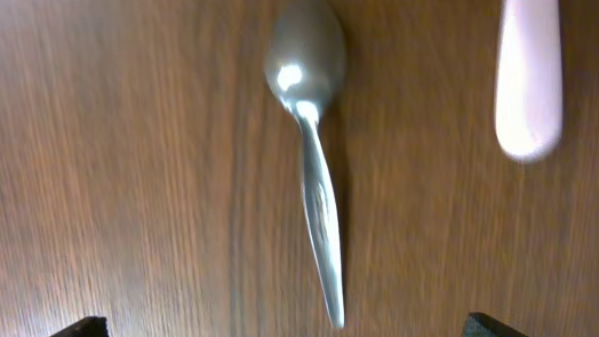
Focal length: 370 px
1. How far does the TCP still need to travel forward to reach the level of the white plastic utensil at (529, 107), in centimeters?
6.6 cm.
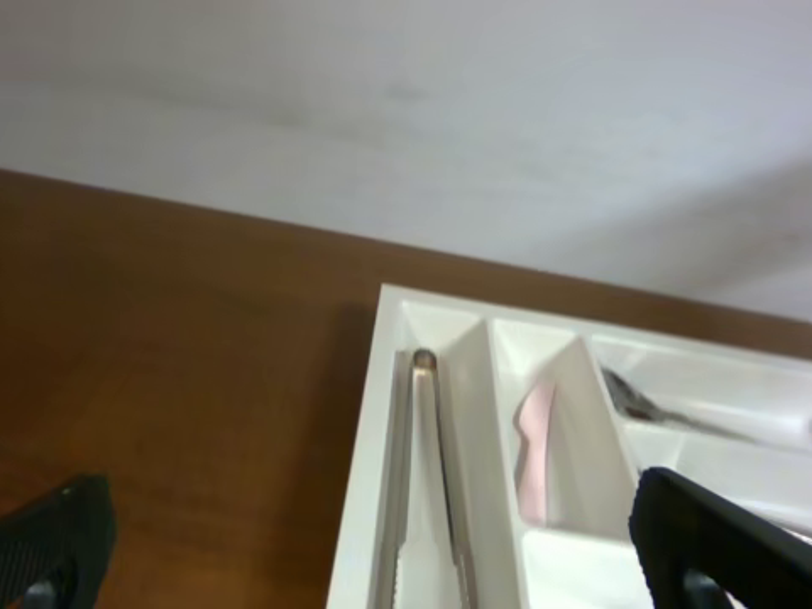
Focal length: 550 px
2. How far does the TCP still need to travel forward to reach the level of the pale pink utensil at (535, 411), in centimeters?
28.0 cm.
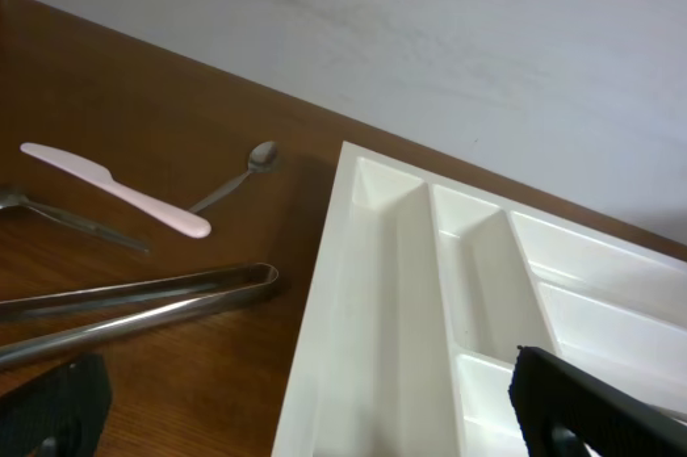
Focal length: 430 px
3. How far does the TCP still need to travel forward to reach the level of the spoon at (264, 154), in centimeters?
37.7 cm.
